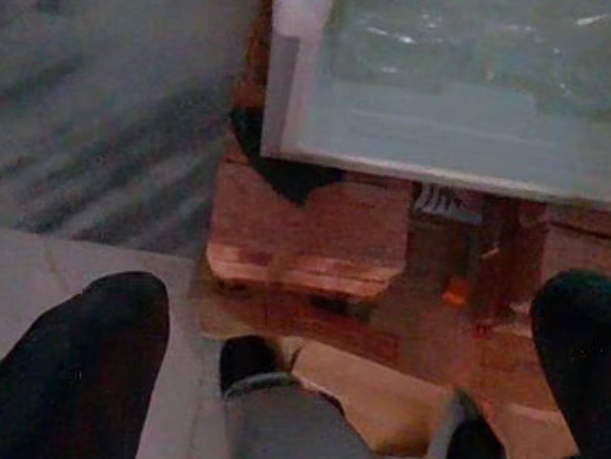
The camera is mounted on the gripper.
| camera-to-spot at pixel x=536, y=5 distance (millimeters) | 503 |
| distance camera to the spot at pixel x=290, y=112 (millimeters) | 507 |
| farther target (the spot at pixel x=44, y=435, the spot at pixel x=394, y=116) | spot at pixel x=394, y=116 |
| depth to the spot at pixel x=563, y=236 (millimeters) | 647 |
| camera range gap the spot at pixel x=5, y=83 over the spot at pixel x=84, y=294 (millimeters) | 713 |
